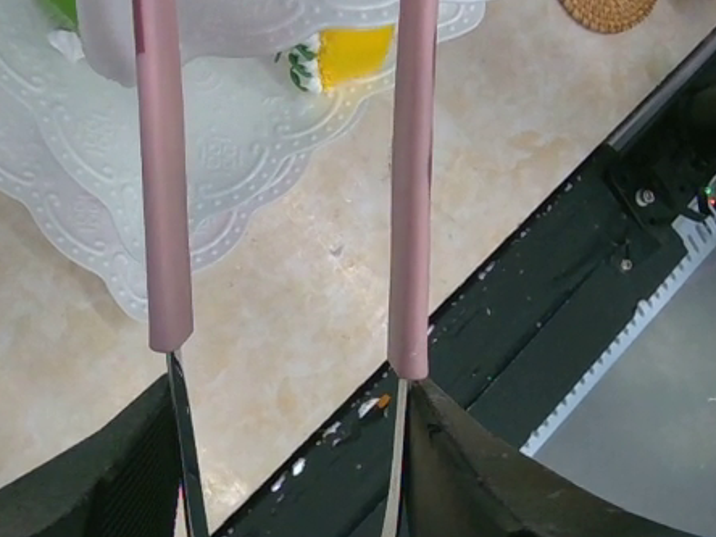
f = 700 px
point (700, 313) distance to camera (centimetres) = 59
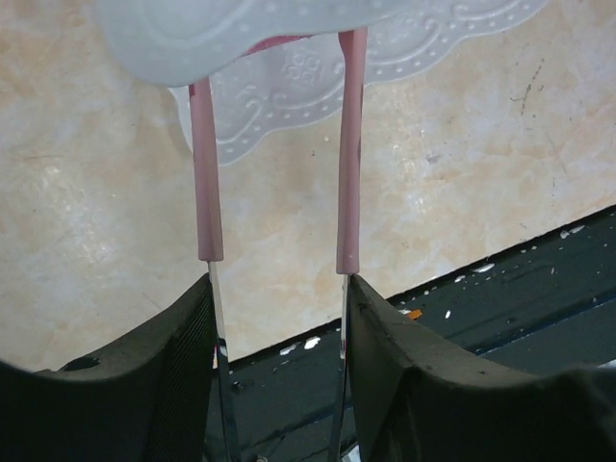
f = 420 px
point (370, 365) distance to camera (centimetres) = 10
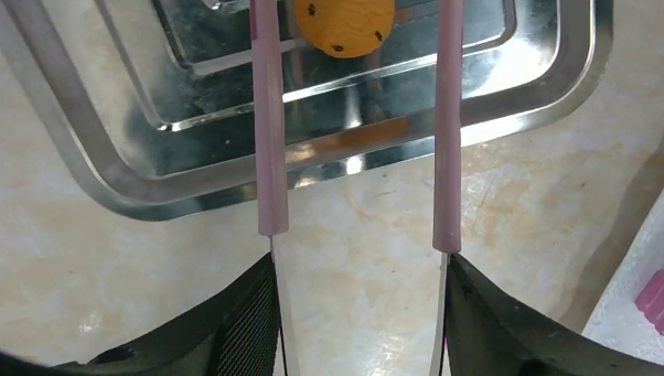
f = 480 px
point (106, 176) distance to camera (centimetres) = 24
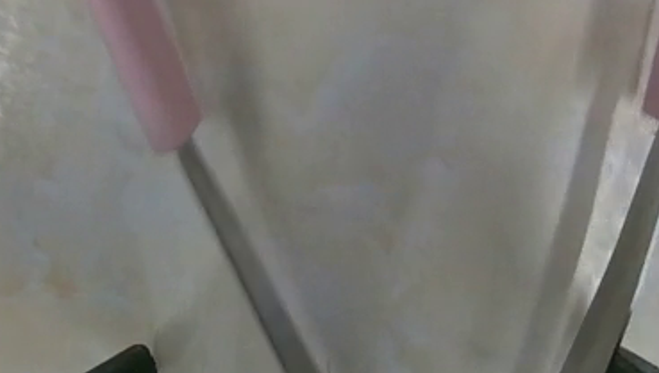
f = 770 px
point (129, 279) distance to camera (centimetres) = 15
